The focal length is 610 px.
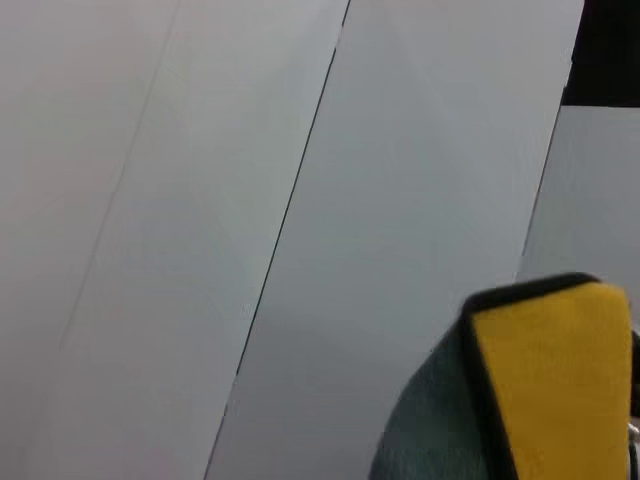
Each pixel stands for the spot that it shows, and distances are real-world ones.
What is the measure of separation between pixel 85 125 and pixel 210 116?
7.90 inches

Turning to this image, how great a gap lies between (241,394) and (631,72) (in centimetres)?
315.2

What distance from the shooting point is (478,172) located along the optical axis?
924mm

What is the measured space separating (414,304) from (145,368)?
0.392 meters

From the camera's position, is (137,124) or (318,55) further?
(318,55)

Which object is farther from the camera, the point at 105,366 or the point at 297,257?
the point at 297,257

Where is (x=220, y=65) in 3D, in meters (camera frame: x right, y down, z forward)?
(-0.116, -0.221, 0.763)

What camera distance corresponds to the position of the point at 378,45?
3.388 ft

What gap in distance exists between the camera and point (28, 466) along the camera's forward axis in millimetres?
602

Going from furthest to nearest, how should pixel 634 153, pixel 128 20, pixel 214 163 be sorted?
pixel 634 153, pixel 214 163, pixel 128 20

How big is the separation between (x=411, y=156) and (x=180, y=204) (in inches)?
15.68

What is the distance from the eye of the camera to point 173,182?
714mm

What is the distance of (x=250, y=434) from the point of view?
908 millimetres

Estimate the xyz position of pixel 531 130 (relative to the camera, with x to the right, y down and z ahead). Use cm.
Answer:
(32.6, -16.8, 91.7)

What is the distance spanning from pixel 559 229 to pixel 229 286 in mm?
949

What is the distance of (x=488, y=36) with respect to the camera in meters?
0.983

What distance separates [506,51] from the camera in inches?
38.10

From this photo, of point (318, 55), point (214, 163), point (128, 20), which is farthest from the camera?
point (318, 55)

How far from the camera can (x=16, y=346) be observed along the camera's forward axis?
56.1 centimetres

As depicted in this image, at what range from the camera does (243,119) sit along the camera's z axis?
2.709ft

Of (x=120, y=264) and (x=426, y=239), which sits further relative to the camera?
(x=426, y=239)

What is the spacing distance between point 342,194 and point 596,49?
2.975m

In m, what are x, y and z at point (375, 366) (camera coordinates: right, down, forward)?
(0.091, 0.181, 0.890)
